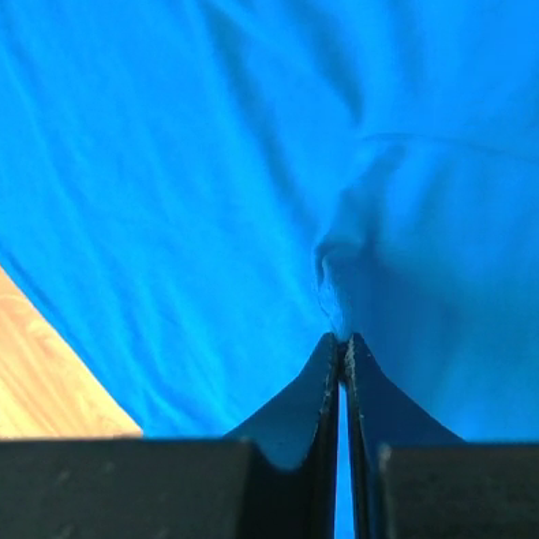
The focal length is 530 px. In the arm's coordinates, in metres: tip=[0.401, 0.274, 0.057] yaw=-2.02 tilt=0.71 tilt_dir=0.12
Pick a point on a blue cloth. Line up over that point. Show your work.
Blue cloth: pixel (504, 165)
Where the gripper would land: (390, 307)
Offset right in the image ≈ 0.035 m
Offset up in the image ≈ 0.049 m
Image right, in the arm's axes = (cos(yaw), sin(yaw)) = (cos(-2.02), sin(-2.02)) = (-0.434, -0.901)
Image up, in the arm's axes = (-sin(yaw), cos(yaw)) = (0.901, -0.434)
Move = offset right × image right + offset up × image up = 0.035 × (-0.434, -0.901) + 0.049 × (0.901, -0.434) = (0.029, -0.053) m
Goal = tip + move = (0.401, 0.274) + (0.029, -0.053) = (0.430, 0.221) m
Length of the move = √(0.029² + (-0.053)²) = 0.060 m
Already lined up (within 0.02 m)? 0.060 ≥ 0.02, so no
